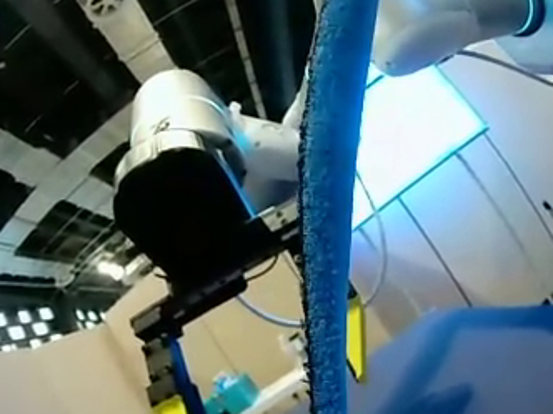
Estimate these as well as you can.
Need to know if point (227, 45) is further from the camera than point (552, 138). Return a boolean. True
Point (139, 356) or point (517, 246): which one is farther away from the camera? Point (139, 356)
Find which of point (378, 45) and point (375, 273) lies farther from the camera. Point (375, 273)
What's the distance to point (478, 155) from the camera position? 2.09 m
